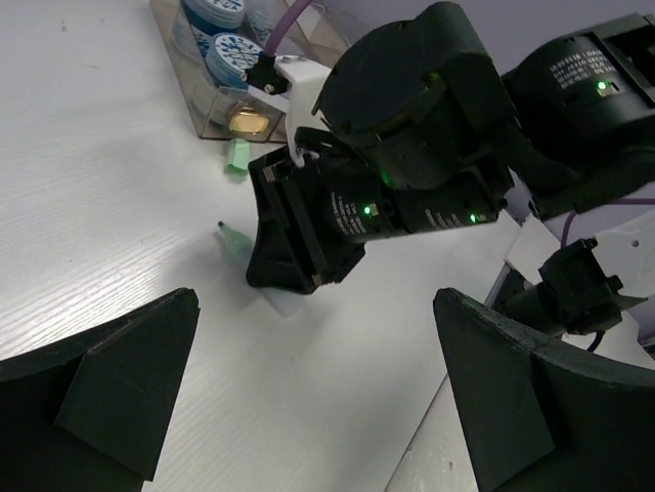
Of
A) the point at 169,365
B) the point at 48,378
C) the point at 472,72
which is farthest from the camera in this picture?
the point at 472,72

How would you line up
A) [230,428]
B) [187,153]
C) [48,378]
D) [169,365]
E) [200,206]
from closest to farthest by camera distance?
[48,378]
[169,365]
[230,428]
[200,206]
[187,153]

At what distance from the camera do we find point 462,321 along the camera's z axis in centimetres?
12.1

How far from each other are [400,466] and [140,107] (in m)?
0.40

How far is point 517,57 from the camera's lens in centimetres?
62.6

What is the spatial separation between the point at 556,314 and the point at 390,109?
15.08 inches

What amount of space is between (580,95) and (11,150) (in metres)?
0.37

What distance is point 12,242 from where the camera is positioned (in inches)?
10.37

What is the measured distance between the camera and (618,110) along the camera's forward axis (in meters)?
0.17

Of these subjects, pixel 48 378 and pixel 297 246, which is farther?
pixel 297 246

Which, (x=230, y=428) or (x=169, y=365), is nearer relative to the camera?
(x=169, y=365)

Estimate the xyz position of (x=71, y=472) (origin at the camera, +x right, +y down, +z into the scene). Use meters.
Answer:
(-0.053, 0.045, 0.081)

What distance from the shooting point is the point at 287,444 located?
28.8 centimetres

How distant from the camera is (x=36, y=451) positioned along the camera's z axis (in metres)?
0.07

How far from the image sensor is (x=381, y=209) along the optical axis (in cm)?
24.2

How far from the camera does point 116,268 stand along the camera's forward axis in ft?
0.95

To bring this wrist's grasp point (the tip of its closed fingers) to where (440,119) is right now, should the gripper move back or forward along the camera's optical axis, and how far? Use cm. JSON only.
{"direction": "forward", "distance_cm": 2.4}

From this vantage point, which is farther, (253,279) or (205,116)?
(205,116)

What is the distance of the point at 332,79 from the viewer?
18.5cm

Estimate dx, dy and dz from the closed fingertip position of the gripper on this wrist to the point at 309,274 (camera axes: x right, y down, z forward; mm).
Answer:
(-9, 0, 137)

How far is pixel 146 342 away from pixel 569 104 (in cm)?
20.0

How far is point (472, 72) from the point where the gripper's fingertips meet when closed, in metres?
0.11

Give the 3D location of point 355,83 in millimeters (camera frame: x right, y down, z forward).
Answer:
(11, -74, 177)

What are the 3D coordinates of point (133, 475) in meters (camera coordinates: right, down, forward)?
(-0.052, 0.059, 0.104)

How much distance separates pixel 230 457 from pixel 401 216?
0.634 feet

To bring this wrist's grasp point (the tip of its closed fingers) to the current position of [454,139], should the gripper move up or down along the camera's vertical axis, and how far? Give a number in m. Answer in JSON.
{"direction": "up", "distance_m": 0.068}

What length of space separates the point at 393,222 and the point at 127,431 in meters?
0.18
